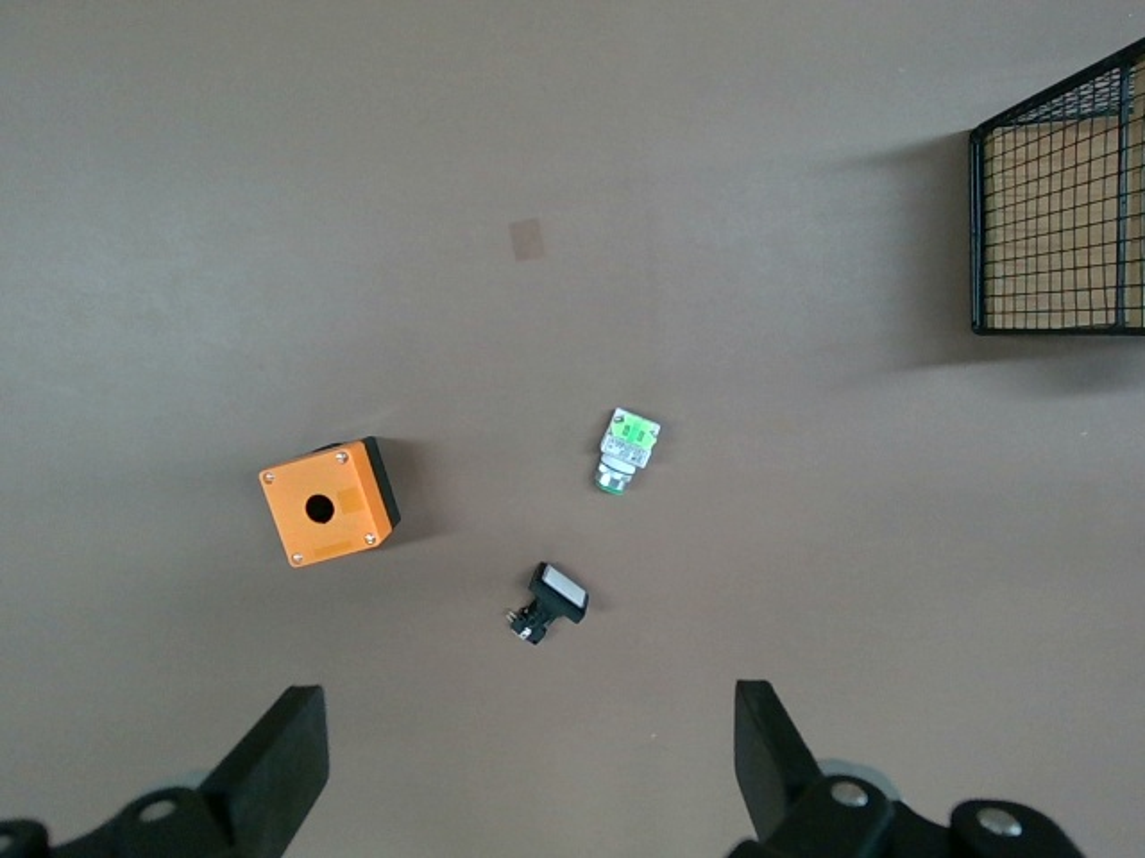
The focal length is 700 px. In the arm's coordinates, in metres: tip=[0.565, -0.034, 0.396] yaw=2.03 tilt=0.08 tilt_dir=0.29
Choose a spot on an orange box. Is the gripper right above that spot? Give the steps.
Orange box: at (331, 501)
Spot straight below the gripper: (572, 432)
Offset right in the image ≈ -0.177 m
Offset up in the image ≈ -0.038 m
Image right, in the arm's axes = (cos(yaw), sin(yaw)) = (cos(2.03), sin(2.03)) = (-0.443, 0.896)
Image up, in the arm's axes = (-sin(yaw), cos(yaw)) = (-0.896, -0.443)
Move = offset right * image right + offset up * image up = -0.177 * (-0.443, 0.896) + (-0.038) * (-0.896, -0.443) = (0.112, -0.142) m
New position = tip + move = (0.565, -0.034) + (0.112, -0.142) = (0.677, -0.176) m
Length of the move = sqrt(0.112^2 + (-0.142)^2) = 0.181 m
Lined up (within 0.02 m)? 0.181 >= 0.02, so no
